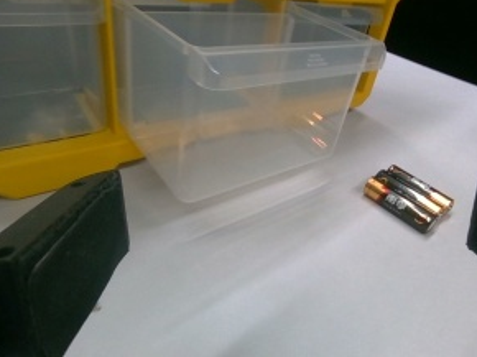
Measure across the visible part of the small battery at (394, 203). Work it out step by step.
Physical size: about 4.9 cm
Opposite edges: (365, 185), (431, 225)
Size in the image = sqrt((431 - 365)^2 + (225 - 185)^2) = 77 px
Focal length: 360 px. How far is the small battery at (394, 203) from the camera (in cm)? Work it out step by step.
Distance = focal length * physical size / size in the image = 360 * 4.9 / 77 = 22.9 cm
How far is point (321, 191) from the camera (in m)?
0.250
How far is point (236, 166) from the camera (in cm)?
19.0
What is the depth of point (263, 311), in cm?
16.6
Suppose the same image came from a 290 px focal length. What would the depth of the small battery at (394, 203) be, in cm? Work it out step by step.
Distance = focal length * physical size / size in the image = 290 * 4.9 / 77 = 18.5 cm
